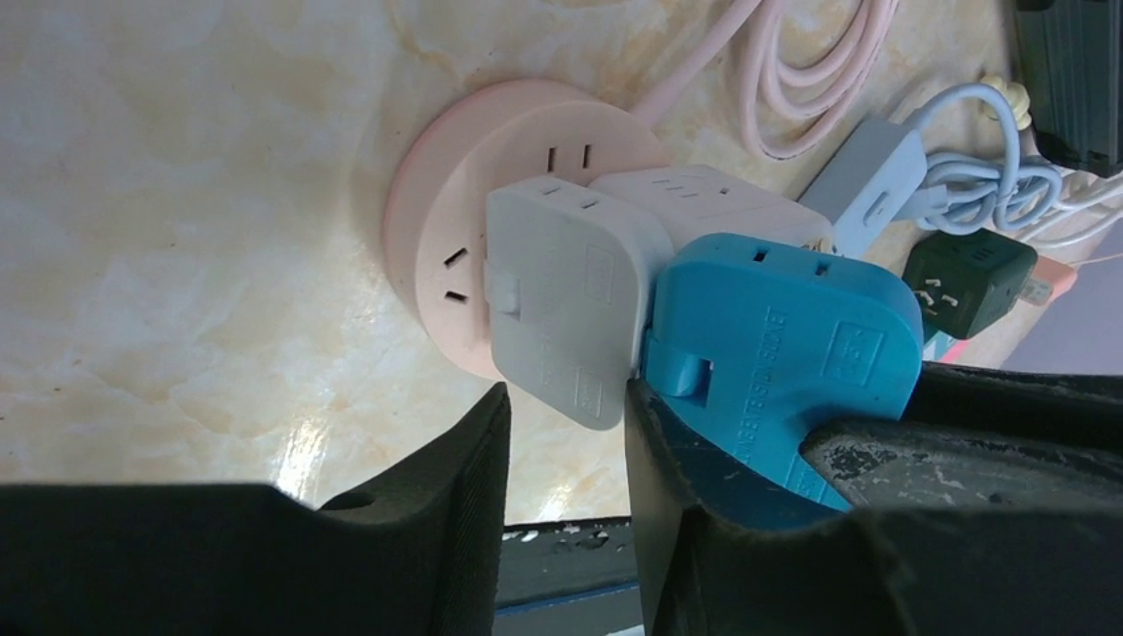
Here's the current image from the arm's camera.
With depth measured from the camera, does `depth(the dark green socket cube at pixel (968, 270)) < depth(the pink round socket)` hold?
no
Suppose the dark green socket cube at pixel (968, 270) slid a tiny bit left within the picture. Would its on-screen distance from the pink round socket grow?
no
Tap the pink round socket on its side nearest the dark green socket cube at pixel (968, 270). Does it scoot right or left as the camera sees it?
left
